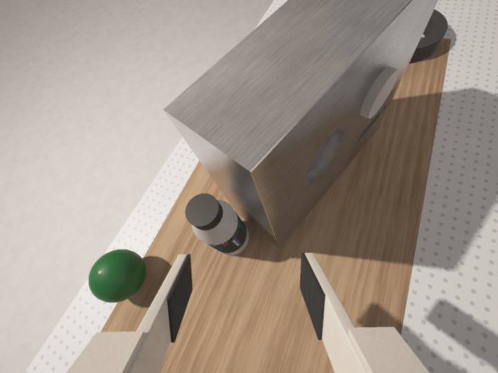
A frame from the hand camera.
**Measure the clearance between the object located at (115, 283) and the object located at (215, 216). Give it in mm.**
80 millimetres

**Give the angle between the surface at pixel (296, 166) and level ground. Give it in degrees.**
90°

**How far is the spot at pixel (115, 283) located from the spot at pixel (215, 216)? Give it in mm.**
138 millimetres

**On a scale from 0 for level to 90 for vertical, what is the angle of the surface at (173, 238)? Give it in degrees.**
0°

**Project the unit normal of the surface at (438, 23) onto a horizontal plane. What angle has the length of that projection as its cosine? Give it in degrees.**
90°

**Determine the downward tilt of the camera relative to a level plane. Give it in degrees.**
62°

